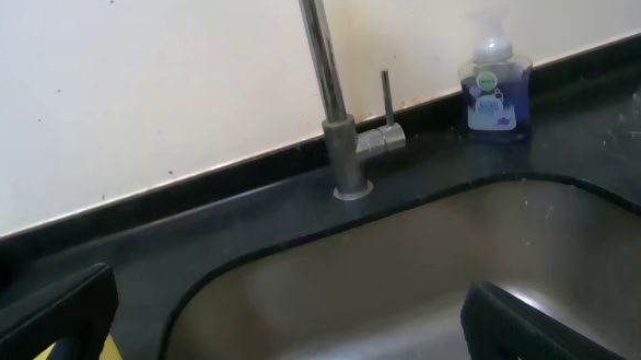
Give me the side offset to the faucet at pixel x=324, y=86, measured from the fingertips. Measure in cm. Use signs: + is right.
3.1
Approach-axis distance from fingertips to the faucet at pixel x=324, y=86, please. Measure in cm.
29.9
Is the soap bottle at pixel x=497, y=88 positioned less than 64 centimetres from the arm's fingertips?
yes
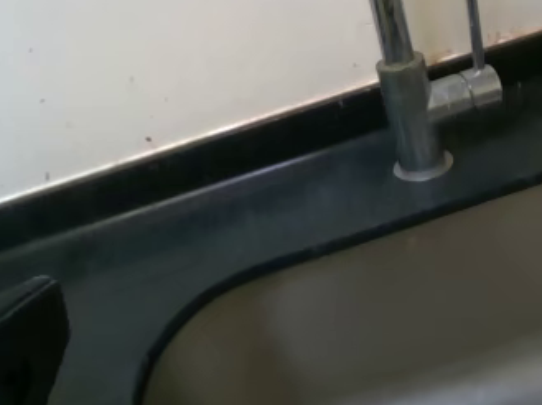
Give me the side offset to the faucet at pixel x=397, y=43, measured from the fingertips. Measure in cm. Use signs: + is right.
4.4
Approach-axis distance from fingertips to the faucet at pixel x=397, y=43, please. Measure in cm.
29.4
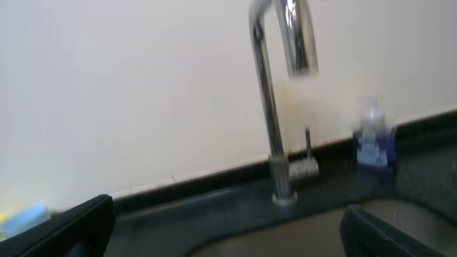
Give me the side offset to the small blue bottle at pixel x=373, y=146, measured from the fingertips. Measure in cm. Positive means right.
27.4
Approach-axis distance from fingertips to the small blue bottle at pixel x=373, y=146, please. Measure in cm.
31.5
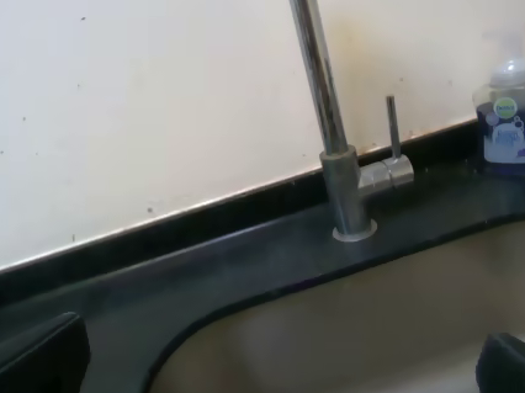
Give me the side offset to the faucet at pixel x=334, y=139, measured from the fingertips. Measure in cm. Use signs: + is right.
4.3
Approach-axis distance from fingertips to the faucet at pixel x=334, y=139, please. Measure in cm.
29.4
